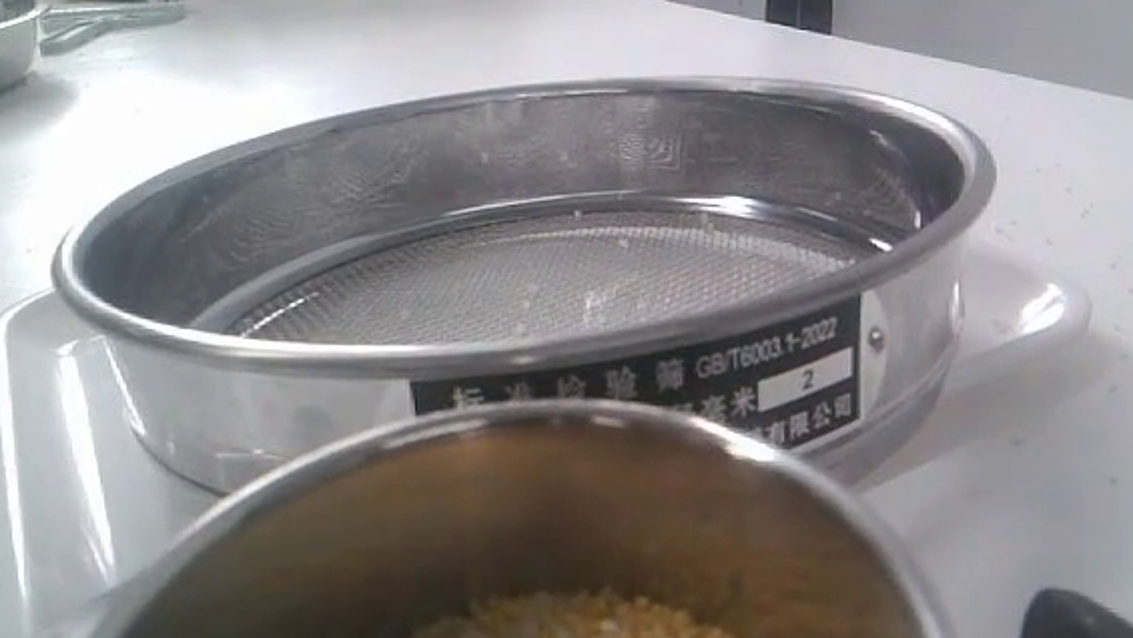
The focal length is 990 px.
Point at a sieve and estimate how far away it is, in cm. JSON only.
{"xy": [732, 253], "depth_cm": 31.3}
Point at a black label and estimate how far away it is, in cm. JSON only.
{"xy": [781, 384], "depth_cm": 16.3}
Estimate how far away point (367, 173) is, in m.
0.32
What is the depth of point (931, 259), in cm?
17.3
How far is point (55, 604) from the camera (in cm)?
18.7
